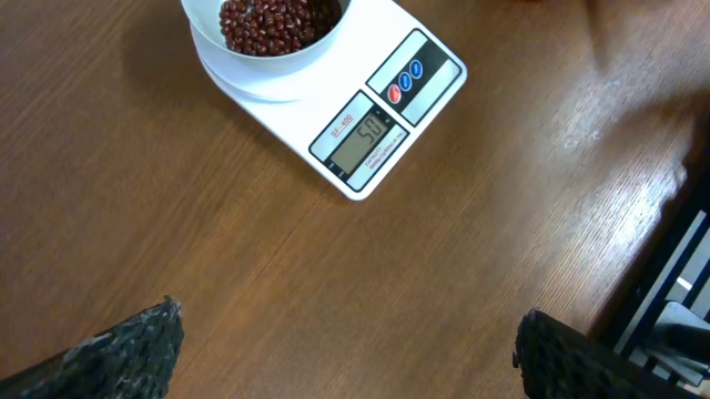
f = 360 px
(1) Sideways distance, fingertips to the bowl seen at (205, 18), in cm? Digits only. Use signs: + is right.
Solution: -10.7
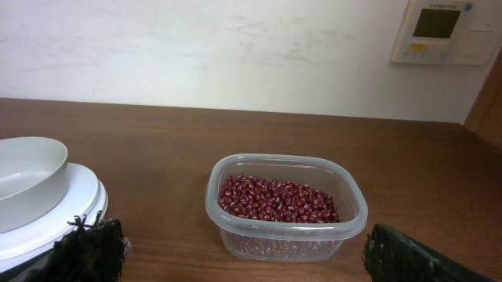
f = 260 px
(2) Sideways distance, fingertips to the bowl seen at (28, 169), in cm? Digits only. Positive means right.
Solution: -26.5
